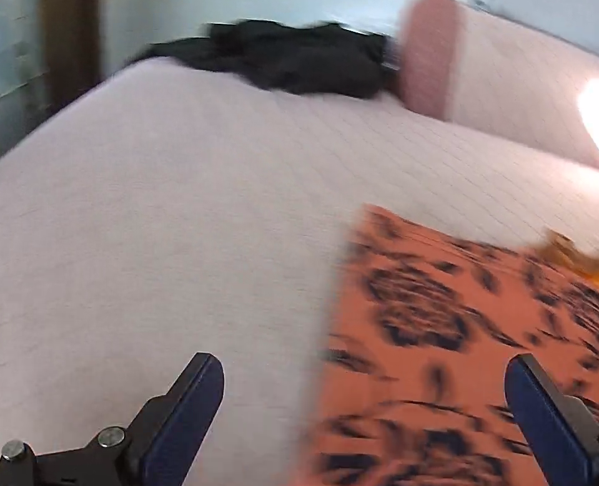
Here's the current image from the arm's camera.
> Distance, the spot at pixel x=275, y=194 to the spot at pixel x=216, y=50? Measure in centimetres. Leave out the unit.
42.7
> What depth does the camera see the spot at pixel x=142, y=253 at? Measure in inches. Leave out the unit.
11.5
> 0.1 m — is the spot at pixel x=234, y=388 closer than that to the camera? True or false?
false
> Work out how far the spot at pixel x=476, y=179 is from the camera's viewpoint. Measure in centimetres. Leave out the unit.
44.6
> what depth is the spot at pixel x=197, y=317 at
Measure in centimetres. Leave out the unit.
24.9
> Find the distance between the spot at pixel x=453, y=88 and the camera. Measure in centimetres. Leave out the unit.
59.7
